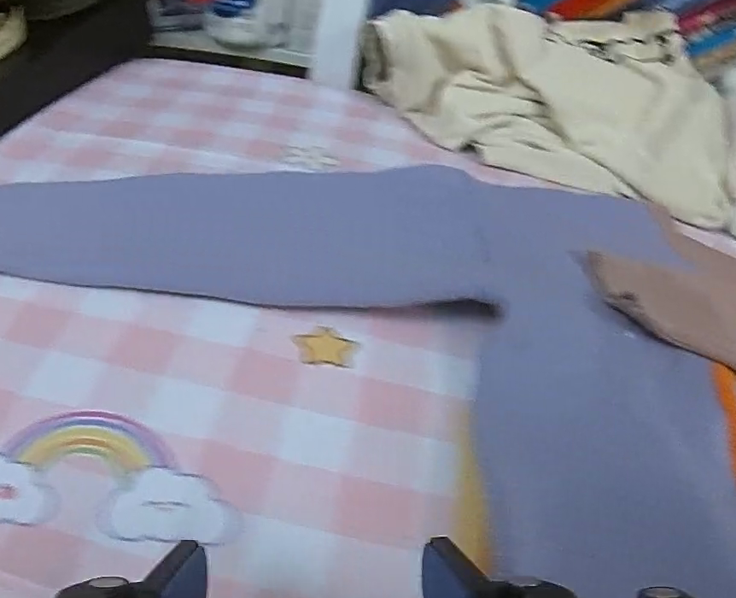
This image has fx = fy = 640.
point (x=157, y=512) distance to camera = 19 centimeters
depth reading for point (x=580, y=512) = 22 centimeters
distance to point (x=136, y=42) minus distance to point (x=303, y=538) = 35 centimeters
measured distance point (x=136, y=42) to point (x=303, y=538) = 51 centimeters
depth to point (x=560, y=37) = 52 centimeters
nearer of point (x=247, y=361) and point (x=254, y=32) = point (x=247, y=361)
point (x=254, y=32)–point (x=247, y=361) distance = 44 centimeters
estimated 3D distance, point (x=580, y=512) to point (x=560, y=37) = 44 centimeters
